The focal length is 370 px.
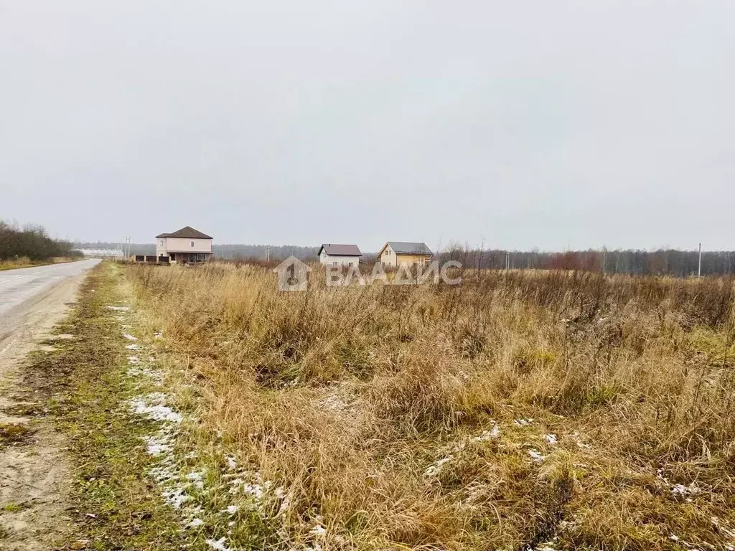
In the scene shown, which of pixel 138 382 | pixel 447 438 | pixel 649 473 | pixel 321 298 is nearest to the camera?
pixel 649 473

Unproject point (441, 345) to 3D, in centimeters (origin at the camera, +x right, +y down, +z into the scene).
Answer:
(89, 84, 443)

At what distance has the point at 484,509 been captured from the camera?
6.71 feet

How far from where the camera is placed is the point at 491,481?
226 cm

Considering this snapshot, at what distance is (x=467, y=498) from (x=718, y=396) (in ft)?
8.37

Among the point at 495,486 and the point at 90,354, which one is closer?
the point at 495,486

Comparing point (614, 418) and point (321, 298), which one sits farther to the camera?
point (321, 298)

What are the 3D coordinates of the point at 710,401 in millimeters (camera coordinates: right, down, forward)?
(2792, 1024, 2998)

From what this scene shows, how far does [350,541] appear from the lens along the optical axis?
176 centimetres

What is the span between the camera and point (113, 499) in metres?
2.05

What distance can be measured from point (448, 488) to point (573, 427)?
137cm

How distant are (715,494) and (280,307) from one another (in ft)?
16.5

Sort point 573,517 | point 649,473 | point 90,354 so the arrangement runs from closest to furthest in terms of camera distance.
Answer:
point 573,517
point 649,473
point 90,354

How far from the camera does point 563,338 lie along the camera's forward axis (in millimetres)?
5176

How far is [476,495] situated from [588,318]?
5.93 m

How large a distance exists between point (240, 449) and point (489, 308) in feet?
17.8

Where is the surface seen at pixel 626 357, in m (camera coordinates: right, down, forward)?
(3.03, 0.96, 4.30)

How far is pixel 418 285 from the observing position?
389 inches

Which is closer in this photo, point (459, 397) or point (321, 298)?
point (459, 397)

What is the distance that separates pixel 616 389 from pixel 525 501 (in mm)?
2182

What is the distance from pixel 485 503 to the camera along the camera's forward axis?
210cm

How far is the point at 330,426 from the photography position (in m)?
2.72

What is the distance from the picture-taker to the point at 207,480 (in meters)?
2.23
